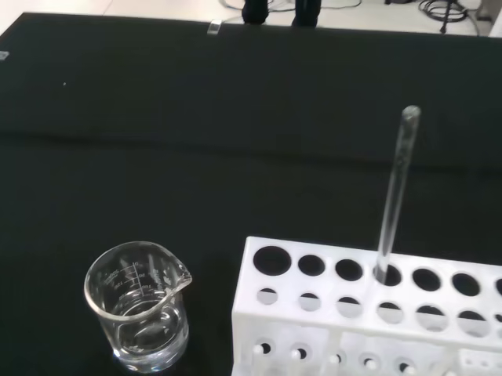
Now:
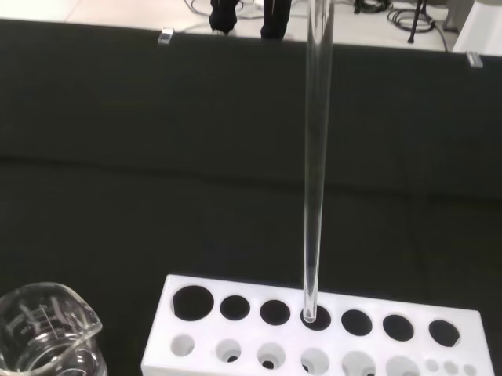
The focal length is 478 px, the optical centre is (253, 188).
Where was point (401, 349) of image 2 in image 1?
[470, 303]
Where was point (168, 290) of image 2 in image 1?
[249, 249]
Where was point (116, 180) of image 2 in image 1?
[180, 158]
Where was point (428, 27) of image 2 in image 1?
[461, 15]
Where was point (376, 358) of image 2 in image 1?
[446, 310]
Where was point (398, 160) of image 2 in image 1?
[449, 138]
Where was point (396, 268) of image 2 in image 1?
[452, 239]
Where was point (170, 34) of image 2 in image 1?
[219, 24]
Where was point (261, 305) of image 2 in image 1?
[335, 263]
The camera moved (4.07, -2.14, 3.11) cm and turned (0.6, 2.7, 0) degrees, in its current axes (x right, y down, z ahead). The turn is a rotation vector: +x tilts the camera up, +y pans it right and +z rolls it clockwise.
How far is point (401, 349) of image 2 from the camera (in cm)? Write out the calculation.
Same point in image 1: (470, 303)
Lens distortion: small
With the camera's turn undone = (470, 303) rotated by (-0.6, -2.7, 0) degrees = (444, 306)
Parallax in x = 444 − 401 = 43 px
Pixels from centre = 444 − 253 = 191 px
Depth = (focal length × move right − pixels from centre × move ahead) / parallax = (478 × 4.07 − 191 × 3.11) / 43 = (1945.46 − 594.01) / 43 = 1351.45 / 43 = 31.4 cm
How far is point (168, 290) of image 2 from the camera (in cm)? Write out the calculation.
Same point in image 1: (249, 249)
Lens distortion: small
With the camera's turn undone = (249, 249) rotated by (-0.6, -2.7, 0) degrees = (226, 254)
Parallax in x = 226 − 168 = 58 px
Pixels from centre = 226 − 253 = -27 px
Depth = (focal length × move right − pixels from centre × move ahead) / parallax = (478 × 4.07 − (-27) × 3.11) / 58 = (1945.46 − (-83.97)) / 58 = 2029.43 / 58 = 35.0 cm
